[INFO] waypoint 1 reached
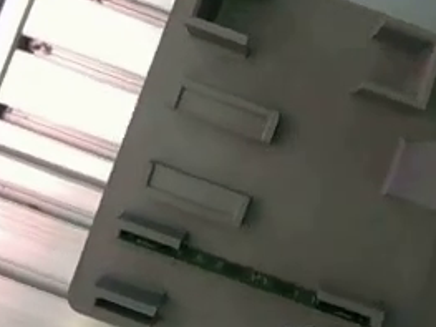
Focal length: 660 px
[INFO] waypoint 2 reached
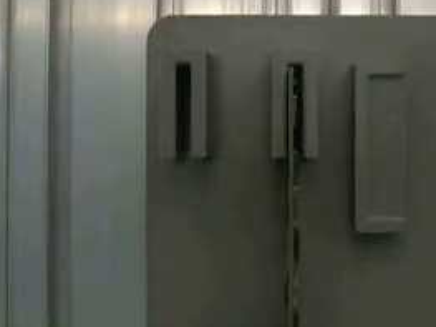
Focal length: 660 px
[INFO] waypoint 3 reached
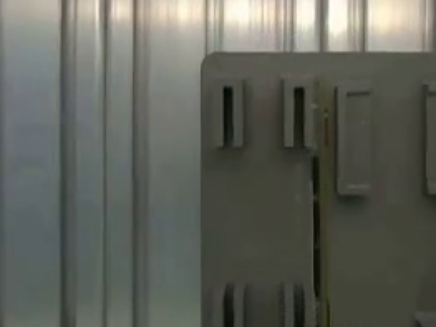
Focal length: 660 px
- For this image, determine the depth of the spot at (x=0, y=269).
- ~0.381m
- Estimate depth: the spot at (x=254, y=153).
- ~0.354m
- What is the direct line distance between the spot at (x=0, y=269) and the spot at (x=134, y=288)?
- ~0.075m
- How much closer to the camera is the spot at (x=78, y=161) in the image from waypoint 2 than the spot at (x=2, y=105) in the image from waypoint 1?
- 0.130m
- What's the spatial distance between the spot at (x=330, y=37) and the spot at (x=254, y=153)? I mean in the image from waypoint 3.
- ~0.076m
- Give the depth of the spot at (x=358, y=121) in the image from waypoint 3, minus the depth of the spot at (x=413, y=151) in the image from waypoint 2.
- 0.113m
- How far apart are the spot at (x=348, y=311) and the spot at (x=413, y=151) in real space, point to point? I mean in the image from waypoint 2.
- ~0.061m
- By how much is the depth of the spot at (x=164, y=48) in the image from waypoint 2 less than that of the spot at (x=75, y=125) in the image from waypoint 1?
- 0.138m
